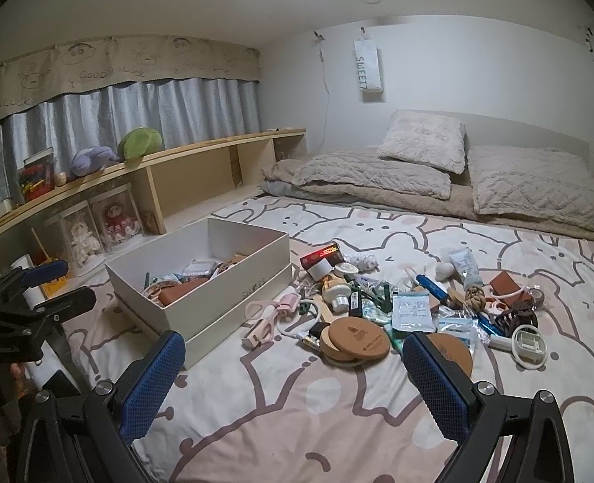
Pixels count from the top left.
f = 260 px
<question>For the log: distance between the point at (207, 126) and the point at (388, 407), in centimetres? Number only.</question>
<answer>144.7</answer>
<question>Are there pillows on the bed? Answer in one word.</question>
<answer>Yes</answer>
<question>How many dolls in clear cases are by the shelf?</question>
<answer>Two dolls</answer>
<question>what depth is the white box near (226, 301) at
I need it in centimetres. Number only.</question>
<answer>40.3</answer>
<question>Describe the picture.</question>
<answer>Robot grippers are in front of a bed with a cartoon-patterned cover, where a pile of small household items lies beside an open white box.</answer>
